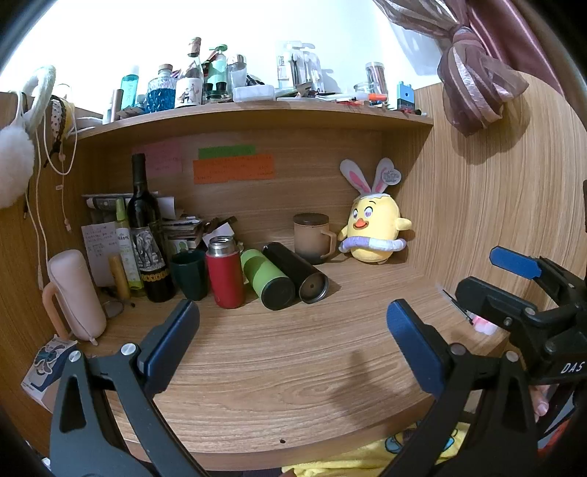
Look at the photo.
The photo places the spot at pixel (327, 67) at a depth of 20 inches.
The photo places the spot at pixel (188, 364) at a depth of 10 inches.
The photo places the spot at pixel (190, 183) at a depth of 20 inches.
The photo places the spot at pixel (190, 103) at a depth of 12 inches.
